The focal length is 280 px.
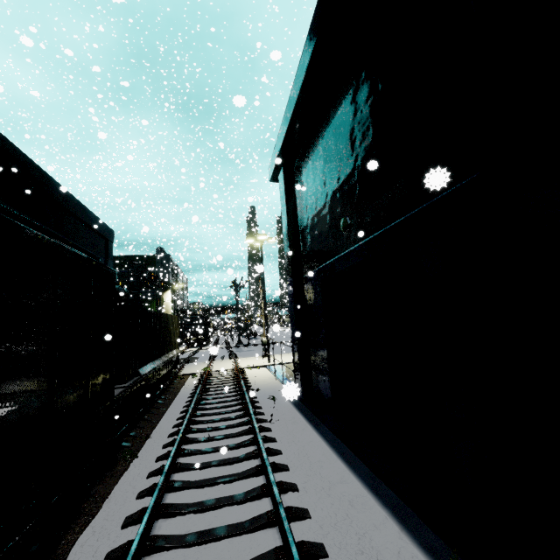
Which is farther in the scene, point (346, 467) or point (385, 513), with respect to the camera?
point (346, 467)

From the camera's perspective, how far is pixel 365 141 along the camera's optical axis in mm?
6496

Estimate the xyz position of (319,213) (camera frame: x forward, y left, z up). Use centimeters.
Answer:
(959, -136, 229)

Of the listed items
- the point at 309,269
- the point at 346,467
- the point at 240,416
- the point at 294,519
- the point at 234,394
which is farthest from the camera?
the point at 234,394

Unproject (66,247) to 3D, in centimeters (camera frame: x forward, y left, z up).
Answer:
(519, 397, 61)

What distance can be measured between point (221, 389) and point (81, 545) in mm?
9465

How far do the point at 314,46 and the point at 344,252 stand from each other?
5253 millimetres

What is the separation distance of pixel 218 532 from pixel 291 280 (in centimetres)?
852

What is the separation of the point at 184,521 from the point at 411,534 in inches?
142

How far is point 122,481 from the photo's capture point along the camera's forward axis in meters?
6.25

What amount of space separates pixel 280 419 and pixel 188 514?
4.85 meters

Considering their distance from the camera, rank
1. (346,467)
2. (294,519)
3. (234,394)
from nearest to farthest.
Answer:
(294,519)
(346,467)
(234,394)

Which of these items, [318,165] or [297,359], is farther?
[297,359]

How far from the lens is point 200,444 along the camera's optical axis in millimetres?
7707

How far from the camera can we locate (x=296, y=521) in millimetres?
4430

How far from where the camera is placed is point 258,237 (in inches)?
862

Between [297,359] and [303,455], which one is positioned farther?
[297,359]

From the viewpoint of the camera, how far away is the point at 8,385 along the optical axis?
12.7 ft

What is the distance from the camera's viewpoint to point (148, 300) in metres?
43.2

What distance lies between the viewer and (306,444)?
7.45 meters

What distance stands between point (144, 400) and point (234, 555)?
1085cm

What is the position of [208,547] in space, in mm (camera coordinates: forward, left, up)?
(4078, 1039, -3893)

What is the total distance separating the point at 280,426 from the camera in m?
8.71
